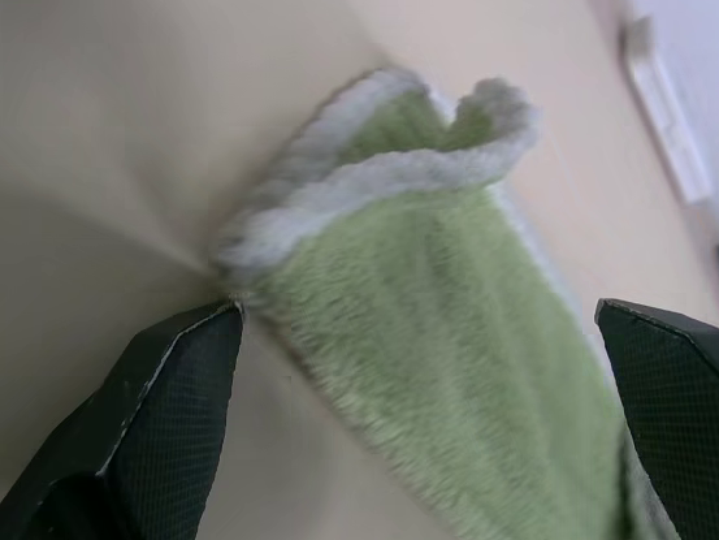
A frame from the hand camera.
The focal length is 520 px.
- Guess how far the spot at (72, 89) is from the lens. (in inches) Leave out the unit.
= 3.3
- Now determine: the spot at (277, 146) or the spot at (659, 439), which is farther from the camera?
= spot at (277, 146)
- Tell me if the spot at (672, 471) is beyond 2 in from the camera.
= Yes.
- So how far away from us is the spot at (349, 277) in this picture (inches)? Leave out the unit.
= 4.2
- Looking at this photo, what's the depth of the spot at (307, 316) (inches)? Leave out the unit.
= 3.9
